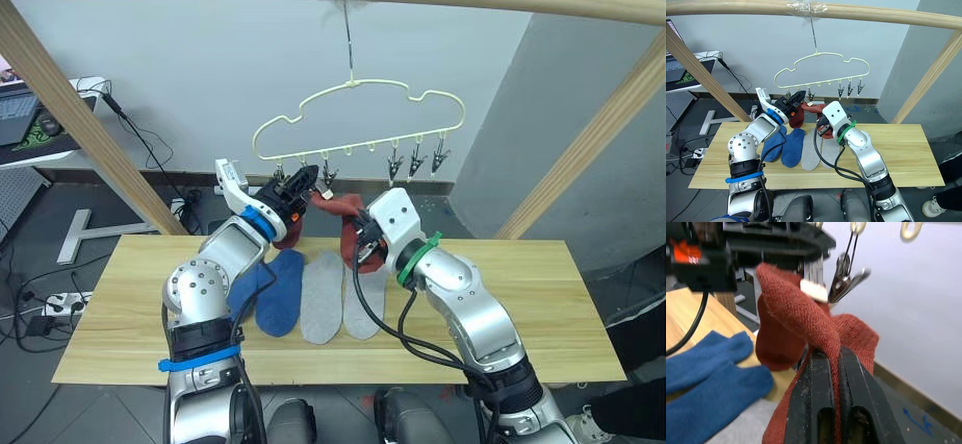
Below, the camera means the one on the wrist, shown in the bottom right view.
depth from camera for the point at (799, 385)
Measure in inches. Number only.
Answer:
2.6
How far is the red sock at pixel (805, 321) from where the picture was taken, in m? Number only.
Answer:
0.084
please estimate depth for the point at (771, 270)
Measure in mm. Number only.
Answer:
102
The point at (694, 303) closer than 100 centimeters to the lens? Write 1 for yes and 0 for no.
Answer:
1
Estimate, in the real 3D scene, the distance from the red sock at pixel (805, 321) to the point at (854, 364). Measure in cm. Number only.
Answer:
3.0
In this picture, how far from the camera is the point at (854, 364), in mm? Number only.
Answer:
72
